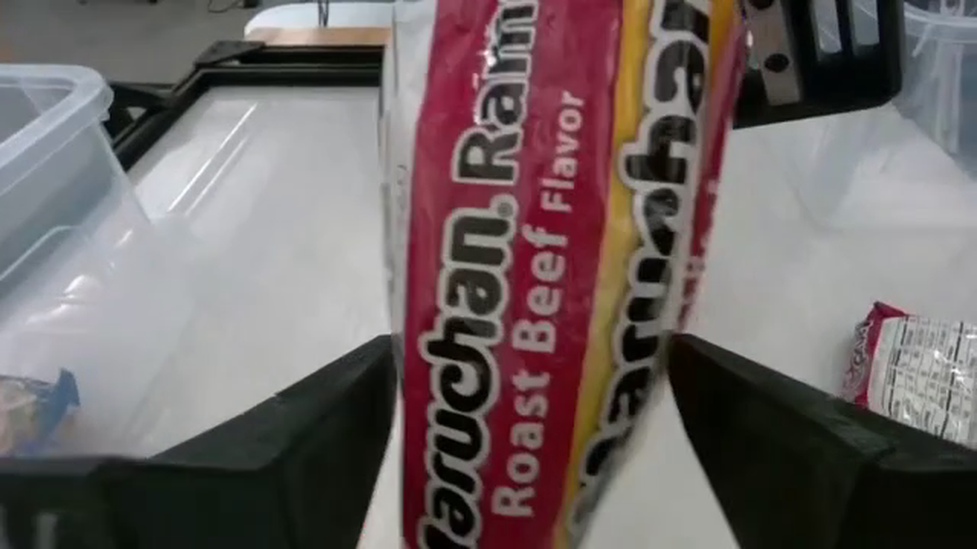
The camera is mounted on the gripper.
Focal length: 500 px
Measure the gap from the fingertips to the packet located at <557, 105>.
Approx. 2.2 inches.
